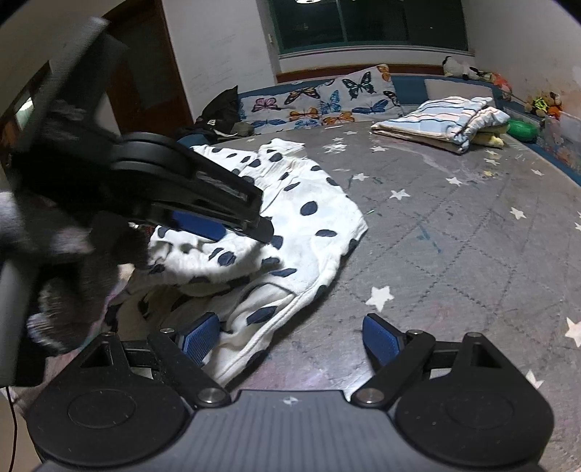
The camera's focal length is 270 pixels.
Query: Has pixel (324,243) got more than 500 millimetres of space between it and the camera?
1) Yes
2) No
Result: 2
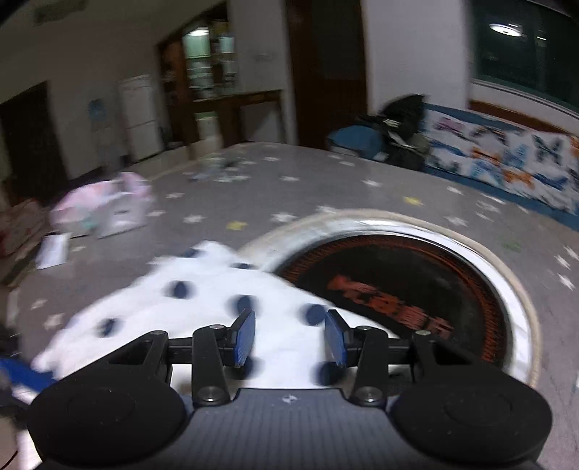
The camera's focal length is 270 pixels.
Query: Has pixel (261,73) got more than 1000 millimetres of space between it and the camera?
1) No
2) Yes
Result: 2
